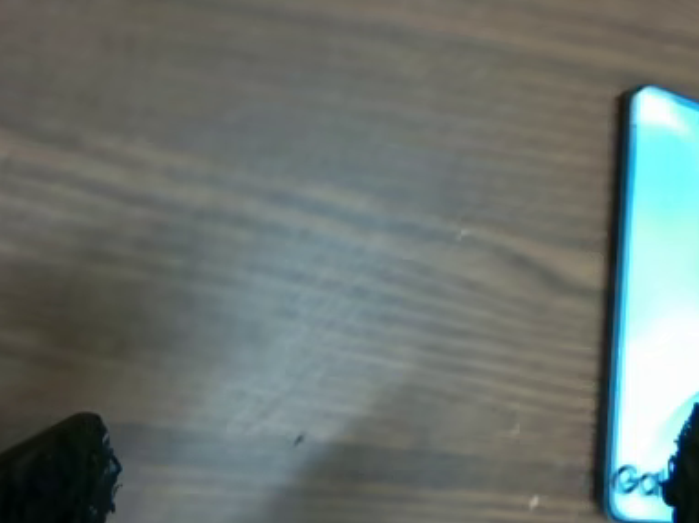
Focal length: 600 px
sensor-to-phone distance (millimeters) ... 214
gripper lateral delta to the phone (millimeters; positive means right) ... 105
